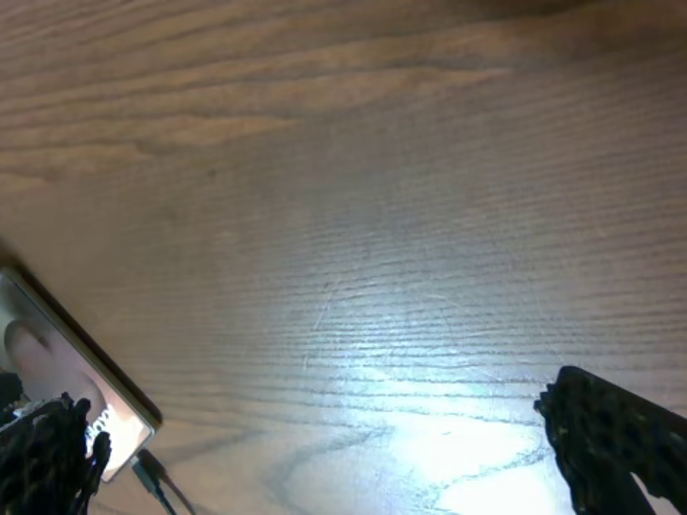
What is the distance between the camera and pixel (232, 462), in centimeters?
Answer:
Its depth is about 30 cm.
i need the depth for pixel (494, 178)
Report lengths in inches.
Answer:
9 in.
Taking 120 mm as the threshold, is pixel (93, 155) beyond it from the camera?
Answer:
yep
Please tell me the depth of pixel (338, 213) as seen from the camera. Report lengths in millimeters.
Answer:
Roughly 250 mm.
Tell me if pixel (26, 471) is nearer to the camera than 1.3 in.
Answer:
nope
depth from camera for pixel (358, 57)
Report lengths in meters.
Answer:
Roughly 0.23 m.
